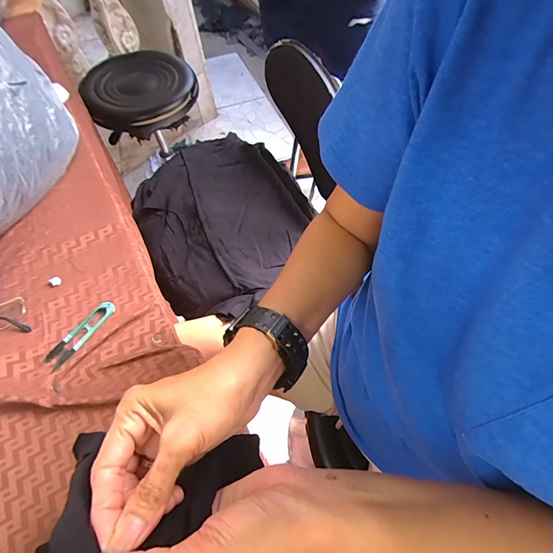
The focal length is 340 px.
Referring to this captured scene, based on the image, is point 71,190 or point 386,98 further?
point 71,190

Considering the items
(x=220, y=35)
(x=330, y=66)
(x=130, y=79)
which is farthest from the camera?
(x=220, y=35)

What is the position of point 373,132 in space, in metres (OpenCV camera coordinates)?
(0.075, -0.110, 0.259)

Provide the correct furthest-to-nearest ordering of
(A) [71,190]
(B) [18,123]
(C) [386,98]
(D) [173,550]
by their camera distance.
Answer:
(A) [71,190], (B) [18,123], (C) [386,98], (D) [173,550]

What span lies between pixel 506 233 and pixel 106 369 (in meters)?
0.429

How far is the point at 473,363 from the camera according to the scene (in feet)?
0.750

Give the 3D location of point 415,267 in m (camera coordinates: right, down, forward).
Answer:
(0.106, -0.007, 0.254)

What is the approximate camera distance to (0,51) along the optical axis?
498mm

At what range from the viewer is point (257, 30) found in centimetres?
200.9

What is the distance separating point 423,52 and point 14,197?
533mm

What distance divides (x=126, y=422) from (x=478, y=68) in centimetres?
29.1

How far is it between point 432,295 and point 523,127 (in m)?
0.125

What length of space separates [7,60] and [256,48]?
5.751 ft

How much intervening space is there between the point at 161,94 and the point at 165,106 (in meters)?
0.052

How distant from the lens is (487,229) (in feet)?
0.685

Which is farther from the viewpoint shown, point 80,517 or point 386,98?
point 386,98

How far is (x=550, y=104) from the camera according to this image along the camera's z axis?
16.1 centimetres

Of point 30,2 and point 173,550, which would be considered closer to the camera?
point 173,550

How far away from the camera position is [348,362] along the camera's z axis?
0.427 metres

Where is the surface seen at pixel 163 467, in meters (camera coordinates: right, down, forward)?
(-0.065, 0.111, 0.199)

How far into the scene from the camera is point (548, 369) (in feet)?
0.635

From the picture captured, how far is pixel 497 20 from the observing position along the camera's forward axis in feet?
0.536

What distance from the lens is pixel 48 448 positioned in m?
0.381
